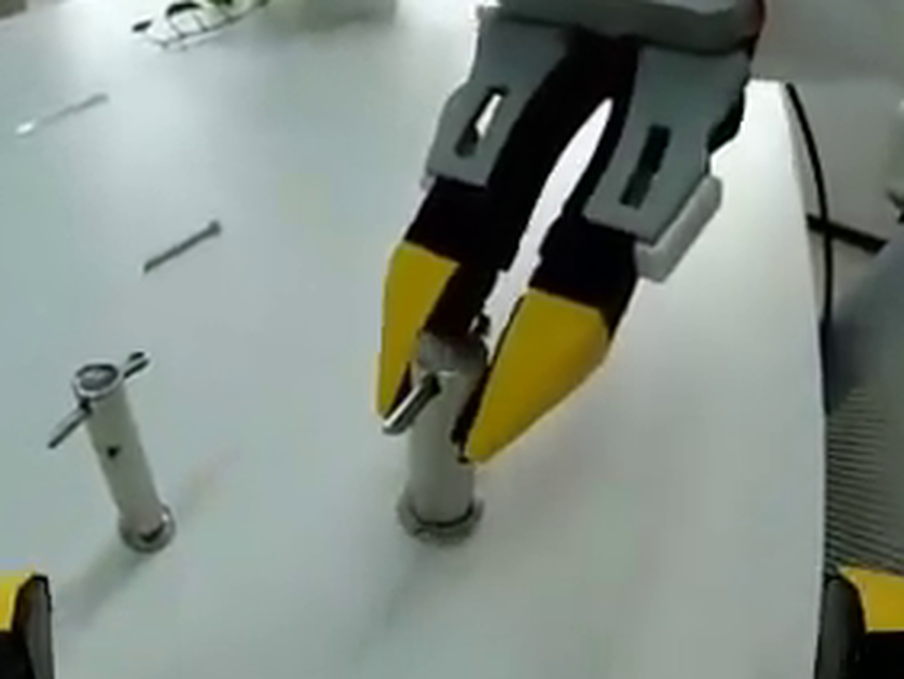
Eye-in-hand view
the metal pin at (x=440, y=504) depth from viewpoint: 0.194 metres.
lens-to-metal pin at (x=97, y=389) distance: 0.157 metres.
